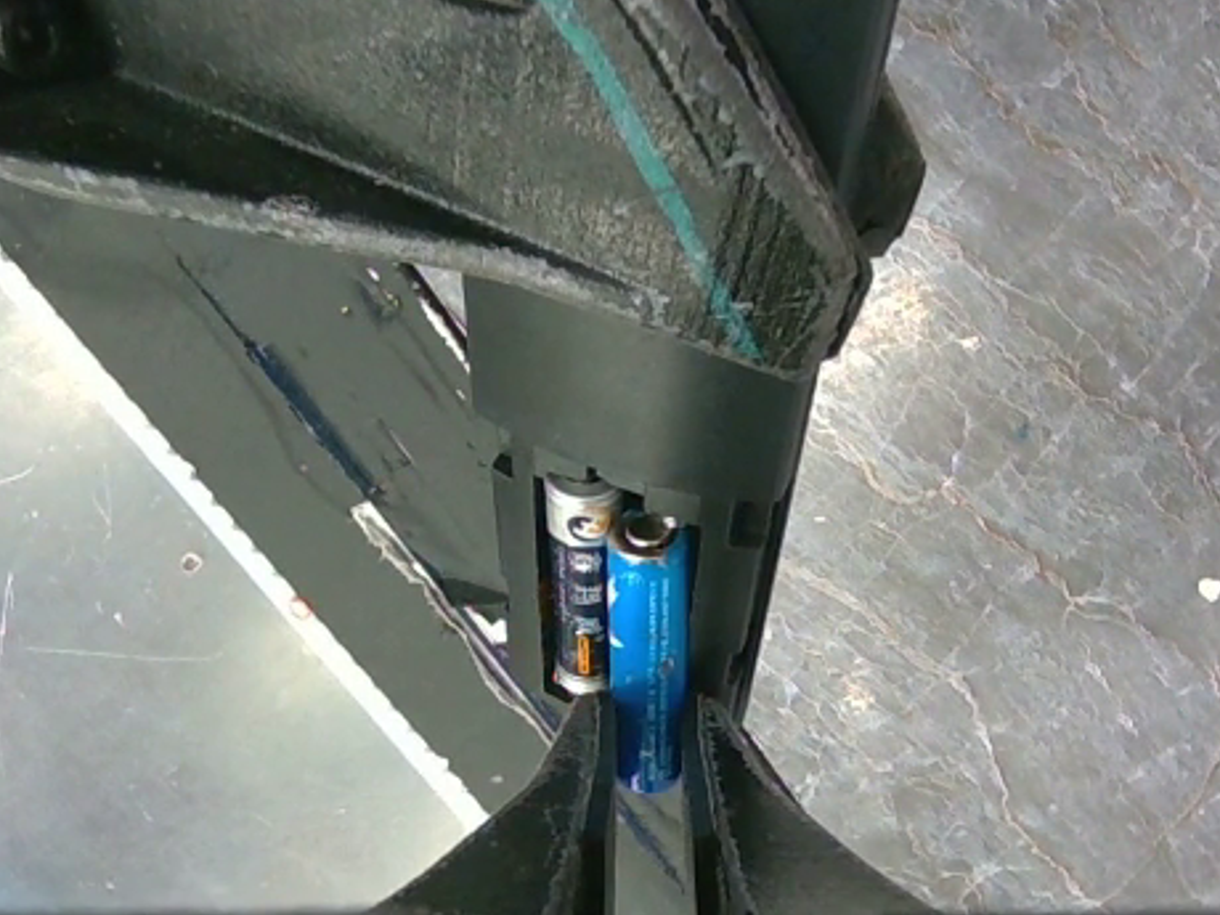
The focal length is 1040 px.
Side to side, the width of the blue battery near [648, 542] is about 0.010 meters.
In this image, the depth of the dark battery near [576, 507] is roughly 0.124 meters.
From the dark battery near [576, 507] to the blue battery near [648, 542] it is 0.010 meters.
